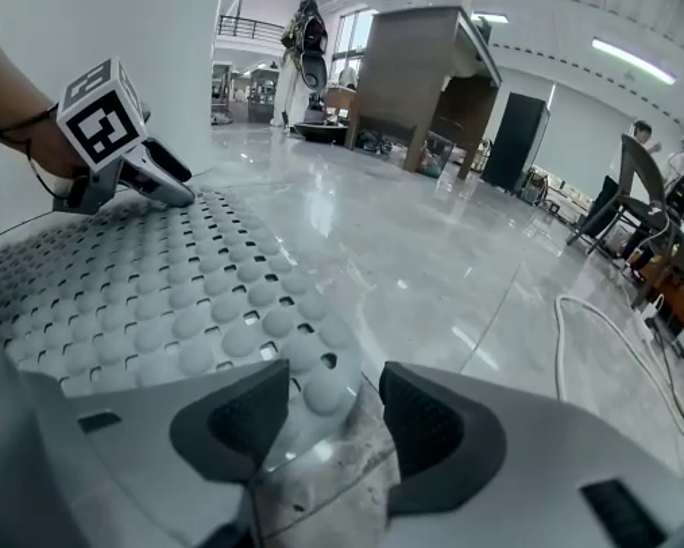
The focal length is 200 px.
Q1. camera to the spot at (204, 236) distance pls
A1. Approximately 187 millimeters.

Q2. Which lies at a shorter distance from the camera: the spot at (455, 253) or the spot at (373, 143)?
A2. The nearer one is the spot at (455, 253).

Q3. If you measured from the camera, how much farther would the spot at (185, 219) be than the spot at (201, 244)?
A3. Just about 29 millimeters.

